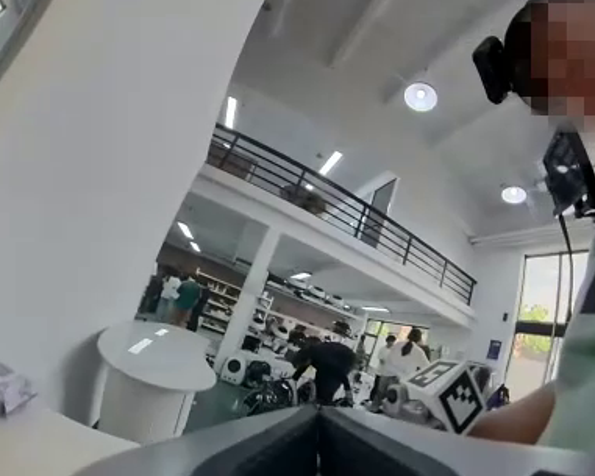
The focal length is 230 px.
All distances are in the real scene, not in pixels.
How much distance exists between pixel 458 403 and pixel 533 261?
7.09 metres

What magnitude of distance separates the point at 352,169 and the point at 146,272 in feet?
15.97

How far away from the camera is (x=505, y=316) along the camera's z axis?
4.27 meters

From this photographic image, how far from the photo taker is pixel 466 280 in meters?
5.27

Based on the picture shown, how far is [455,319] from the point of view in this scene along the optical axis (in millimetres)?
4637

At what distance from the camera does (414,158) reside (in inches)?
199.86

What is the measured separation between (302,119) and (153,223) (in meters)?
4.68

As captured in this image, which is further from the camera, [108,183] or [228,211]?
[228,211]

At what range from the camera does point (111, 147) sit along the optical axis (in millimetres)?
619

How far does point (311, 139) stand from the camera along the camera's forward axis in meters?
5.26

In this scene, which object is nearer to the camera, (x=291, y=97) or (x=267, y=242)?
(x=267, y=242)

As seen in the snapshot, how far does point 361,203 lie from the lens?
4611 mm

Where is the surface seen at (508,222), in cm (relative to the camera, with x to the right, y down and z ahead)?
(560.7, -70.9, 511.7)

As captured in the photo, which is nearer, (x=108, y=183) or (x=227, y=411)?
(x=108, y=183)

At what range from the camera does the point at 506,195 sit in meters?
4.23

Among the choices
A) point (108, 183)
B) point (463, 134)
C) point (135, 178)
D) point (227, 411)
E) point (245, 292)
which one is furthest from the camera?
point (463, 134)

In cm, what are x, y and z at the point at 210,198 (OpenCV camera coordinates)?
(-132.6, -62.2, 359.4)

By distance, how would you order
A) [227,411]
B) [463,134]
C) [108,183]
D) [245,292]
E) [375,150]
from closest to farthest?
[108,183] < [227,411] < [245,292] < [463,134] < [375,150]

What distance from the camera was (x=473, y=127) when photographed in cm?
388.5

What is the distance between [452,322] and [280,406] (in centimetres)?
496.6

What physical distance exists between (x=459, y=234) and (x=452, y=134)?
2690 millimetres

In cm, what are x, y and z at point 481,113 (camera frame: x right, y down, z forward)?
(327.2, -248.8, 357.2)

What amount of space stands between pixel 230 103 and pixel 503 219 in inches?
285.02
